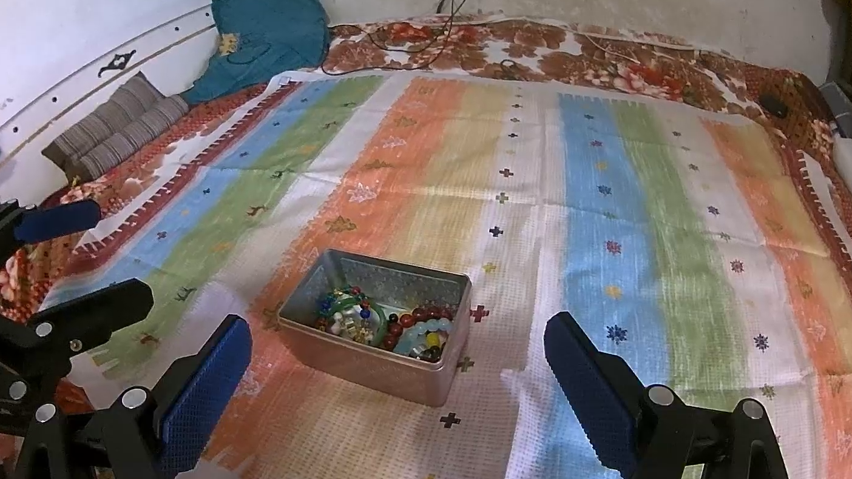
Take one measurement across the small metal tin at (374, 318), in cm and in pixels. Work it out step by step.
Actual size ≈ 11.2 cm
Opposite edges: (354, 383), (393, 261)
Apparent size = sqrt((393 - 354)^2 + (383 - 261)^2) = 128 px
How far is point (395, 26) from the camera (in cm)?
104.7
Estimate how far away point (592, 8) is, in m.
0.834
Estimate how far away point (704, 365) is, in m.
0.252
